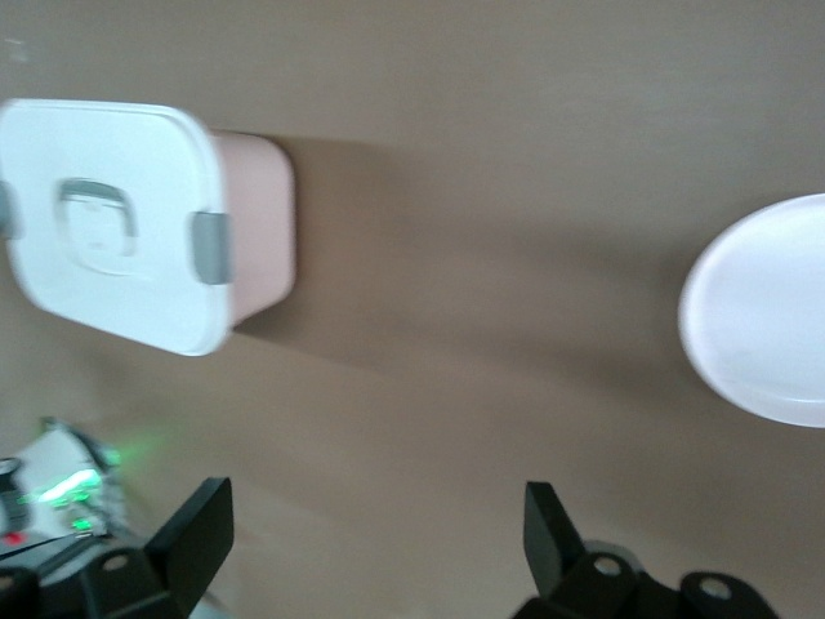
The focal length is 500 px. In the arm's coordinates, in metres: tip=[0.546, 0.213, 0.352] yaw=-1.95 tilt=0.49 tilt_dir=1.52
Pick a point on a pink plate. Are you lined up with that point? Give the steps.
Pink plate: at (767, 310)
Where the gripper would land: (570, 282)
Offset right in the picture ≈ 0.158 m
Offset up in the picture ≈ -0.009 m
Picture right, in the arm's axes = (cos(yaw), sin(yaw)) = (cos(-1.95), sin(-1.95)) = (-0.370, -0.929)
Picture up, in the arm's axes = (-sin(yaw), cos(yaw)) = (0.929, -0.370)
Move = offset right * picture right + offset up * picture up = 0.158 * (-0.370, -0.929) + (-0.009) * (0.929, -0.370) = (-0.067, -0.143) m
Target = tip + move = (0.546, 0.213) + (-0.067, -0.143) = (0.479, 0.070) m
Distance to move = sqrt((-0.067)^2 + (-0.143)^2) = 0.158 m
Lined up (within 0.02 m)? 0.158 >= 0.02, so no
